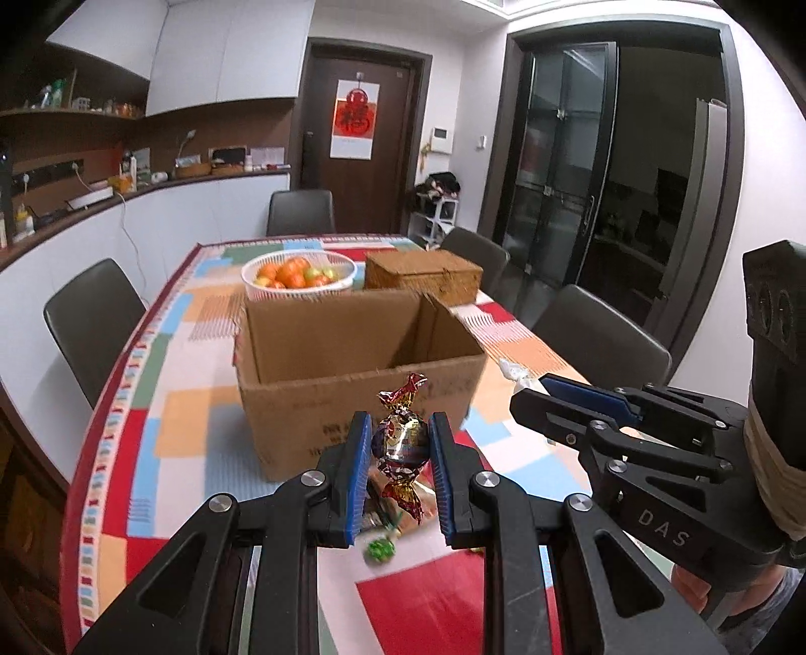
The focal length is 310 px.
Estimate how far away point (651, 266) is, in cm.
224.4
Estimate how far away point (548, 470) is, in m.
0.348
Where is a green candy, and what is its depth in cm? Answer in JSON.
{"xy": [381, 549], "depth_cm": 23.4}
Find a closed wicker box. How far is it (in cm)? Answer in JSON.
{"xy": [423, 277], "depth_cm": 63.1}
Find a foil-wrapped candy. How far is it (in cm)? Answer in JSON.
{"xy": [401, 444], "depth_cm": 10.9}
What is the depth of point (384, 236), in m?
1.218
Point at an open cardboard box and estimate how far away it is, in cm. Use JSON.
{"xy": [353, 383], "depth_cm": 24.4}
